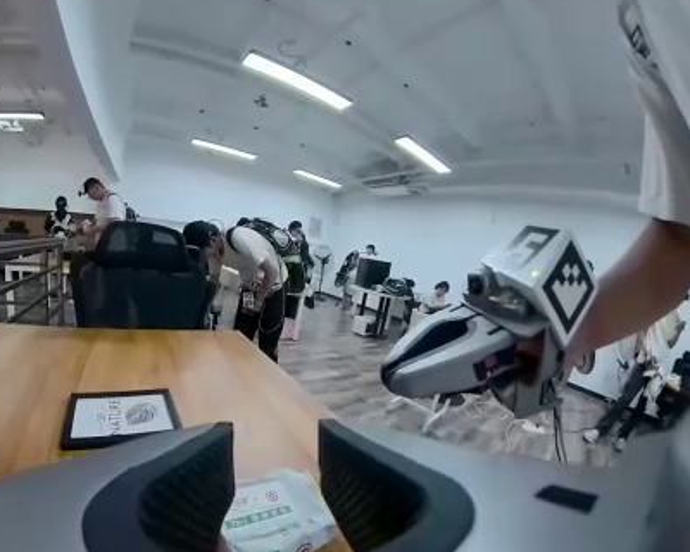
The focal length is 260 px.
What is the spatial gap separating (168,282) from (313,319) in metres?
3.94

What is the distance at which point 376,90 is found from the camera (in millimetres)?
3628

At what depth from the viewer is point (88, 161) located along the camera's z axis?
3.43m

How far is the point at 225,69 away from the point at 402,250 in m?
4.74

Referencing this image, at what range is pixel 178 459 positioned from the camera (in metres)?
0.06

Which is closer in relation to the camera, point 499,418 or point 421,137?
point 499,418

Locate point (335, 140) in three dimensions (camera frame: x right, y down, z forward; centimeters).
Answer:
(-10.6, -281.3, 520.4)

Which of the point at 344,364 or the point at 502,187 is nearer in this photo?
the point at 344,364

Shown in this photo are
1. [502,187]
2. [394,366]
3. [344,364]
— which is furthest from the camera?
[502,187]

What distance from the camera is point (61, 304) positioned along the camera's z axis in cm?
144.7

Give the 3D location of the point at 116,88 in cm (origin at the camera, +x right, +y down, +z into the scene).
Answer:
(-263.0, -249.0, 208.2)

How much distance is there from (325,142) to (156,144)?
142.59 inches

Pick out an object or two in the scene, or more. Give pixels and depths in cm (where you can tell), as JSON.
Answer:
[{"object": "pack", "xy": [276, 520], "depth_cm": 20.8}, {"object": "table", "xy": [21, 437]}]

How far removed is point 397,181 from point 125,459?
249.77 inches

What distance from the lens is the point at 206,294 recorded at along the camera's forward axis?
972mm

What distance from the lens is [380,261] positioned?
14.612ft

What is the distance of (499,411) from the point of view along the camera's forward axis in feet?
7.89

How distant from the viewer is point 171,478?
0.172 feet
